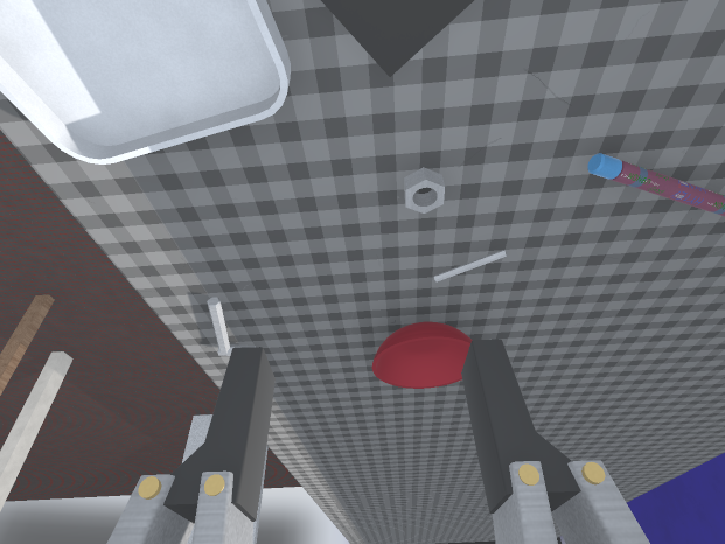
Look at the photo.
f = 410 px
Of point column 208, row 316 and the pen at pixel column 663, row 186, is the latter farther from the camera? True or false?
Answer: false
Which of the hex key at pixel column 221, row 328 or the nut at pixel column 427, row 197 is the shorter distance from the camera? Answer in a sentence.
Answer: The nut is closer.
distance point column 567, row 249 and the tray at pixel column 137, row 65
Tell me briefly.
Answer: Straight line: 24.4 cm.
